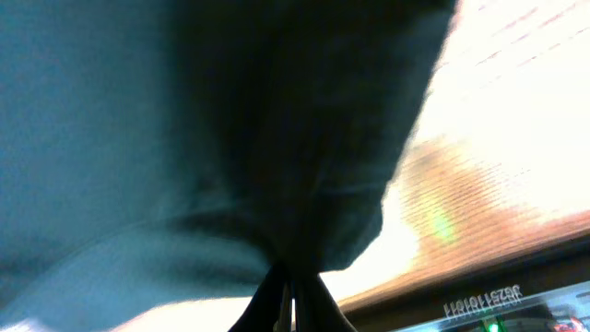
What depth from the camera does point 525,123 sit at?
124 millimetres

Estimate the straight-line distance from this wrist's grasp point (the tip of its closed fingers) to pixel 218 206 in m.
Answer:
0.062

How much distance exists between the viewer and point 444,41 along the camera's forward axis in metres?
0.102

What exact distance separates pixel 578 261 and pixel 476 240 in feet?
0.221

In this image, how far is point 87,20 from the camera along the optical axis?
9.1 cm

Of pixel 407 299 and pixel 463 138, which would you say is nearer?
pixel 463 138

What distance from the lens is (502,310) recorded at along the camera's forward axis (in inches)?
7.25

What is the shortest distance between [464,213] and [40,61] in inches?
7.69

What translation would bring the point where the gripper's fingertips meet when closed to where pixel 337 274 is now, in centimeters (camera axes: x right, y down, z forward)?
(3.0, 3.6, 9.7)

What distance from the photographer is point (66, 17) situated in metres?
0.090

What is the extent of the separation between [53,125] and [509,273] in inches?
9.86

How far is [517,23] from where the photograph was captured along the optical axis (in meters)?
0.099

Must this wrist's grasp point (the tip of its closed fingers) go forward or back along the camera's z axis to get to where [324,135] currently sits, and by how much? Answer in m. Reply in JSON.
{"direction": "forward", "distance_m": 0.028}

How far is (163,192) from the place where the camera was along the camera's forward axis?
5.39 inches

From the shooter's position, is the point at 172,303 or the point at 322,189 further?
the point at 172,303

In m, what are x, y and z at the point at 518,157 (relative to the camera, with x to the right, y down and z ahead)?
(0.104, -0.003, 0.136)

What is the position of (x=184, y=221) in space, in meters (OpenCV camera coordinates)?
(-0.054, 0.029, 0.149)

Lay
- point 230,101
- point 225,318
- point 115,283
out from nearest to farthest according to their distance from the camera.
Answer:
point 230,101, point 115,283, point 225,318

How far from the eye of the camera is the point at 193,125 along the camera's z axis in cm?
11.7

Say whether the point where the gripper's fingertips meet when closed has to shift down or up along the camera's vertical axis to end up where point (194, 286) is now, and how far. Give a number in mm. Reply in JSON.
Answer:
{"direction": "down", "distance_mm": 41}

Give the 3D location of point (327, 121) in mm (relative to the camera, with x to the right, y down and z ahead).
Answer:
(14, -17, 119)

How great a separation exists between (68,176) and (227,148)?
0.230 feet

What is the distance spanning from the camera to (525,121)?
0.405 feet

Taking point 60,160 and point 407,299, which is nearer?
point 60,160

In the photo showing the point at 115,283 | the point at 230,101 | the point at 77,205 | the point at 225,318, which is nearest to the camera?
the point at 230,101

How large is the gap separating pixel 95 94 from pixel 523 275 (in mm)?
248

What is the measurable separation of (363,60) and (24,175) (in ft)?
0.481
